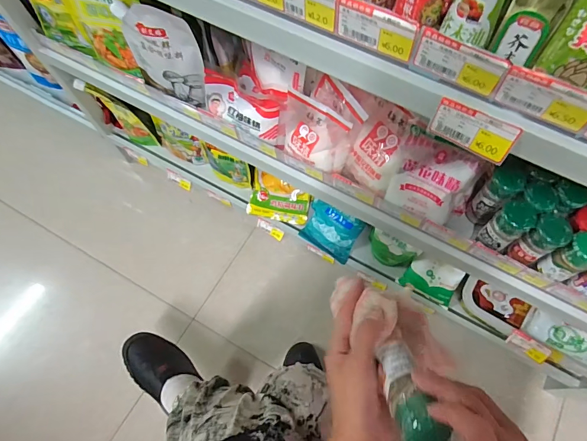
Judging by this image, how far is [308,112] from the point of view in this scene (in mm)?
523

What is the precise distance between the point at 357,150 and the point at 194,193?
0.600 m

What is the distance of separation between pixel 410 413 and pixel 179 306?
0.790 m

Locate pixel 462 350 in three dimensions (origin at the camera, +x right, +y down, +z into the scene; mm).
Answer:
(365, 280, 803)

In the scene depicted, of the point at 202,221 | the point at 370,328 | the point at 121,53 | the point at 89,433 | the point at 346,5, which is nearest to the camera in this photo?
the point at 346,5

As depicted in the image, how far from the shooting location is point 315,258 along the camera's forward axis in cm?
94.0

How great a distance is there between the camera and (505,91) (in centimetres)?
29.1

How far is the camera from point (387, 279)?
816 millimetres

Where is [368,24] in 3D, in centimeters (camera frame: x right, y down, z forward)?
(6.2, -16.0, 31.0)

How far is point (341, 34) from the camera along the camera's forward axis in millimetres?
333

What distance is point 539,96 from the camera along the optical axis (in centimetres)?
27.6

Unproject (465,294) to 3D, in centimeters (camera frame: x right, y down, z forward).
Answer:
(31.4, 13.4, 67.9)

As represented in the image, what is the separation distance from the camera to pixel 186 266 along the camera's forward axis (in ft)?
3.390

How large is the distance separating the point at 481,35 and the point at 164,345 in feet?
2.357

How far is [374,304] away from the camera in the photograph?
35.2 centimetres

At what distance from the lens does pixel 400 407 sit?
0.297m

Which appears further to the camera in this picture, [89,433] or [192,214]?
[192,214]

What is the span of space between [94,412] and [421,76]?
3.142ft

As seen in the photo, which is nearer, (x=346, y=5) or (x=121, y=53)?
(x=346, y=5)

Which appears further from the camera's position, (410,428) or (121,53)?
(121,53)

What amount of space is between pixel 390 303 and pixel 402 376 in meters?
0.066

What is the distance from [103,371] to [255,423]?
70.7 cm

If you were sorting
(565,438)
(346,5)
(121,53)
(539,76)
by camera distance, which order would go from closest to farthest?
(539,76) → (346,5) → (121,53) → (565,438)
